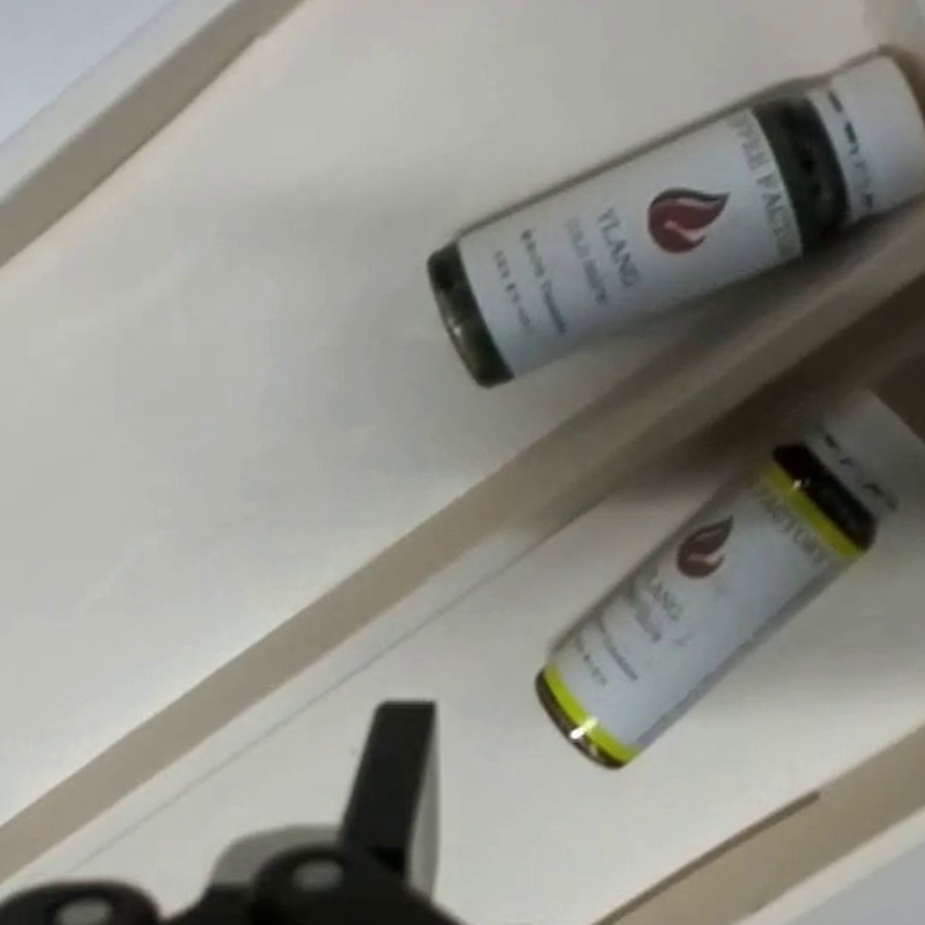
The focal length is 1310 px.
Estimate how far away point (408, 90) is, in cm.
21.2
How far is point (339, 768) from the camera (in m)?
0.254
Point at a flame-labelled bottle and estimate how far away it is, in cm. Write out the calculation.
Location: (746, 192)
Edge pixels: (443, 320), (922, 119)
Apparent size = sqrt((922 - 443)^2 + (320 - 119)^2) = 519 px
Actual size: about 7.7 cm
Depth = focal length * actual size / apparent size = 1310 * 7.7 / 519 = 19.4 cm
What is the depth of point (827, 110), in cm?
19.6
